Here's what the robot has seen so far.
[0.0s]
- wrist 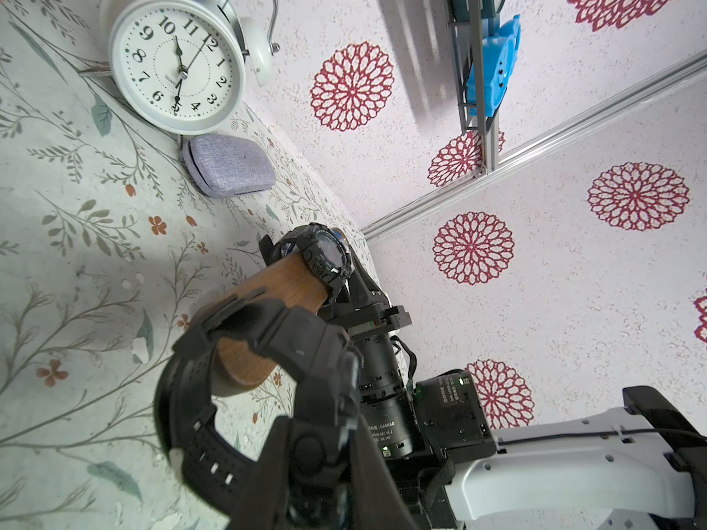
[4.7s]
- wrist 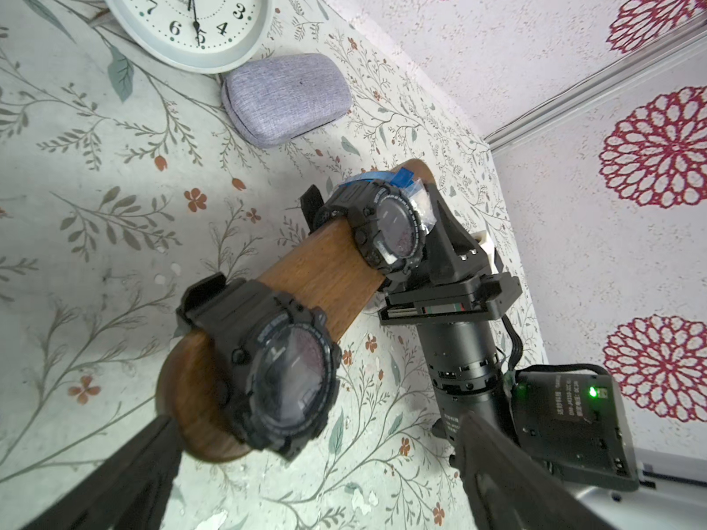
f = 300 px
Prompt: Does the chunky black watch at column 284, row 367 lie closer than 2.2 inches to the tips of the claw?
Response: Yes.

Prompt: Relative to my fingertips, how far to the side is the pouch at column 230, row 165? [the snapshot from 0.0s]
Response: To line the gripper up with the pouch at column 230, row 165, it needs to move 3.8 inches to the left.

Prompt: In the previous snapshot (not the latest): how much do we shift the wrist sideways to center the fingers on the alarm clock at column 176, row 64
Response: Seen from the wrist camera, the alarm clock at column 176, row 64 is offset from the fingertips by 4.6 inches to the left.

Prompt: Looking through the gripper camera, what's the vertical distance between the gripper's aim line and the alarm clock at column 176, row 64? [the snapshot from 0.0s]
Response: The gripper's vertical error to the alarm clock at column 176, row 64, expressed in its own frame, is 4.4 inches up.

